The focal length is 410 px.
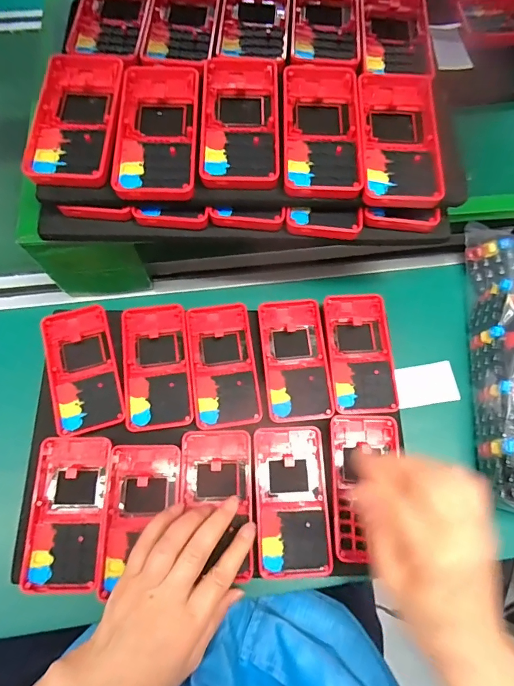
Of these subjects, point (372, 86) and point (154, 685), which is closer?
point (154, 685)

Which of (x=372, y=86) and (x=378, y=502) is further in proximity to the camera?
(x=372, y=86)

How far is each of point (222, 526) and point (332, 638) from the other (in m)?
0.236

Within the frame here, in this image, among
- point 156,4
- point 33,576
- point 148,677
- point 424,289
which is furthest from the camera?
point 424,289

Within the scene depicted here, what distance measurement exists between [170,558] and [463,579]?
7.74 inches

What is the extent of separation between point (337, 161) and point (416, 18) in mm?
203

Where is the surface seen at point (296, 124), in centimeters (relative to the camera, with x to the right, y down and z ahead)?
(3.4, -18.6, 35.2)

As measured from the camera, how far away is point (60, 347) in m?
0.405

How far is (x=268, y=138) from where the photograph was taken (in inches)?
13.21

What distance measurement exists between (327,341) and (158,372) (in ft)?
0.551

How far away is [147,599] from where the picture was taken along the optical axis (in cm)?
29.1

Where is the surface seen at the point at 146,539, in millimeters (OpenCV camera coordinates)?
(-85, 151, 318)

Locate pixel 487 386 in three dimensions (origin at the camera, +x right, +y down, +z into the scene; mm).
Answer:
(219, 41, 392)

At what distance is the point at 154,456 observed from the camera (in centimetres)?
37.0

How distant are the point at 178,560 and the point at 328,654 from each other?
0.217 metres

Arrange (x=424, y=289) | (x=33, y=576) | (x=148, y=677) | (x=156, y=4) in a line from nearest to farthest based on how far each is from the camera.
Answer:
(x=148, y=677)
(x=33, y=576)
(x=156, y=4)
(x=424, y=289)

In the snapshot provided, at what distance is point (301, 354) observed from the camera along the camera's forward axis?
0.427 meters

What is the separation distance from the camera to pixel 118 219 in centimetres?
33.9

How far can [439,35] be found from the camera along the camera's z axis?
437 mm

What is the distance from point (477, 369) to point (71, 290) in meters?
0.420

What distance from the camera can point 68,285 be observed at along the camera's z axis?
41.7 cm

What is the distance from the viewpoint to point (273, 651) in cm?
36.6
